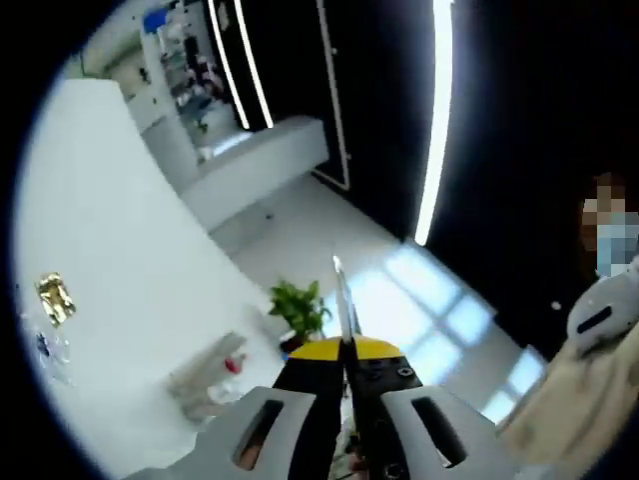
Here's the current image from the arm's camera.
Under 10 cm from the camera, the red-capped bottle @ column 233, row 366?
nope
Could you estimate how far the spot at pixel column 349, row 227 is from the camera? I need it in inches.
119 in
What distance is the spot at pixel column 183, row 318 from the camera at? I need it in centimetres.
38 cm
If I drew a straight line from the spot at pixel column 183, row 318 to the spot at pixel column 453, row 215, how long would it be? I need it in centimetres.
268 cm
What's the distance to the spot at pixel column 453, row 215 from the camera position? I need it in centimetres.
232 cm
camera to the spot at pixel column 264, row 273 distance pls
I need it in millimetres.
2672 mm
